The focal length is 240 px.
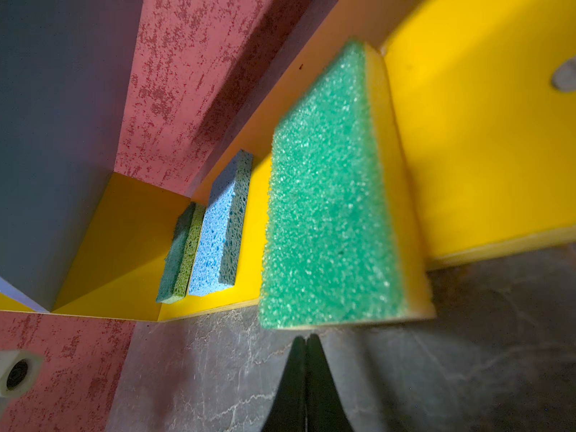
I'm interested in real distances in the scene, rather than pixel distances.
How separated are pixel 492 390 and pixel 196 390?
0.231 metres

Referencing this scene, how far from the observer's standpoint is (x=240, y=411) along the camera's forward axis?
15.8 centimetres

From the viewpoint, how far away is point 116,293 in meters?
0.362

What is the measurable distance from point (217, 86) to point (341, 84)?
36.4 centimetres

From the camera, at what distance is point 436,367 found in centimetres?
7.6

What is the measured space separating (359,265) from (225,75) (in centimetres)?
40.4

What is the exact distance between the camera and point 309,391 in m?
0.068

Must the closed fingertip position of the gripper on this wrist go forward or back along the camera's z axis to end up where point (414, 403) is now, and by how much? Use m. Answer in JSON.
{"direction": "back", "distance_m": 0.017}

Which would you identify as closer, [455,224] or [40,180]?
[455,224]

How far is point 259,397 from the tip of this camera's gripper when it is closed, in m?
0.074

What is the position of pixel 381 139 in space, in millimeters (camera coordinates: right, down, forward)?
(35, -26, 87)

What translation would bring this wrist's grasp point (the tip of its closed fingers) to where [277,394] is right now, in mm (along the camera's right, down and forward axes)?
(-7, -3, -28)

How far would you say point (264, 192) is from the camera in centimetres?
19.5

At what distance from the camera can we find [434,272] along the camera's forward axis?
0.084 metres

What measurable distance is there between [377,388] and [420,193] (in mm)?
69

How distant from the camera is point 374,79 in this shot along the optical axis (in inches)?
3.96

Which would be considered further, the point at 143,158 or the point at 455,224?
the point at 143,158

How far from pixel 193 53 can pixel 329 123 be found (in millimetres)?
351

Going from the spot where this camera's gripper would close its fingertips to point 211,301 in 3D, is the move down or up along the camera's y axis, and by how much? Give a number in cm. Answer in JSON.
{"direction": "down", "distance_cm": 2.2}

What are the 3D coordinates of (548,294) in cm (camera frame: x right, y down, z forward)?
(6.7, 1.9, 5.9)

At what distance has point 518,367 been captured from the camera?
2.38 inches

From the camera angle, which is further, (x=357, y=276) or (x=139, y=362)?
(x=139, y=362)

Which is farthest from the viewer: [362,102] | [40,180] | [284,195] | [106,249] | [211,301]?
[106,249]

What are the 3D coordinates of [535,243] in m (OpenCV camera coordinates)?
(0.065, 0.007, 0.060)

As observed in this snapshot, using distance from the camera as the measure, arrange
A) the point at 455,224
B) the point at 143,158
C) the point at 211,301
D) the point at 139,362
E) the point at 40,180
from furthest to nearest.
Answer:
the point at 143,158
the point at 139,362
the point at 211,301
the point at 40,180
the point at 455,224

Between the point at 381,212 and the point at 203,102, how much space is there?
445mm

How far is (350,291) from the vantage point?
7.5cm
